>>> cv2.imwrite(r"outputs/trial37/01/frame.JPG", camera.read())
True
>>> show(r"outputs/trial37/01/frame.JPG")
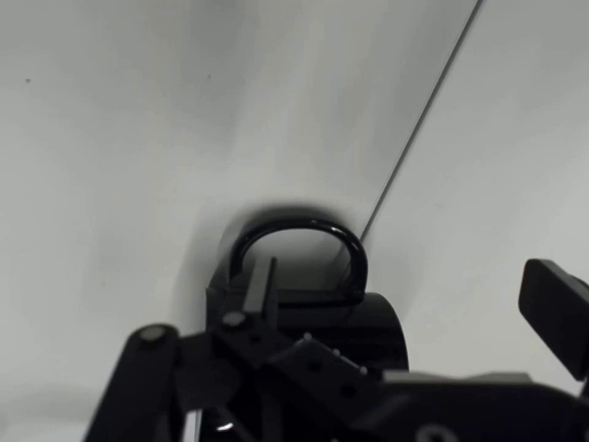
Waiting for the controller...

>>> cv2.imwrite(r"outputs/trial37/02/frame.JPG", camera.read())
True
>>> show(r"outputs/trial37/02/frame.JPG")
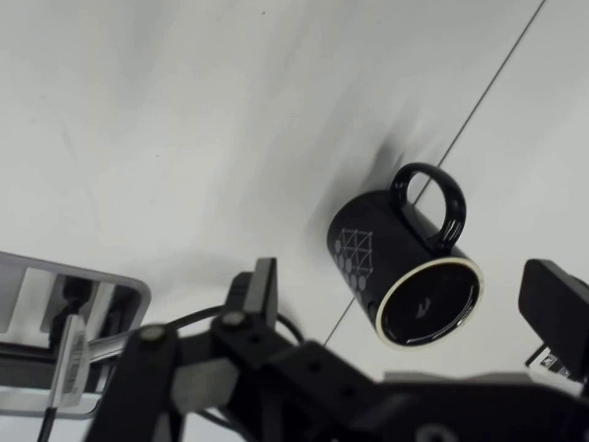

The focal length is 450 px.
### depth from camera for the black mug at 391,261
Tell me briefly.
About 0.295m from the camera.

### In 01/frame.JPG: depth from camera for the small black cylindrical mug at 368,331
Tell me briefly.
It's about 0.224m away.

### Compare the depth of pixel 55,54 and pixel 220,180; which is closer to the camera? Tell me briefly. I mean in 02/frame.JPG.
It looks like pixel 55,54 is nearer.

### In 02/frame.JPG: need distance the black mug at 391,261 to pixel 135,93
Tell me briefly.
It comes to 0.195m.

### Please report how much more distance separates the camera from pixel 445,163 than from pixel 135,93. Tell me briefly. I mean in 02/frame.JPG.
My estimate is 0.089m.

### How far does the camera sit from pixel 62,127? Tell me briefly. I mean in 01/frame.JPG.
Around 0.218m.

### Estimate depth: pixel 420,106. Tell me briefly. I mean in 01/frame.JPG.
I'd say 0.241m.

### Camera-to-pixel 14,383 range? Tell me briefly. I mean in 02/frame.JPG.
Looks like 0.356m.

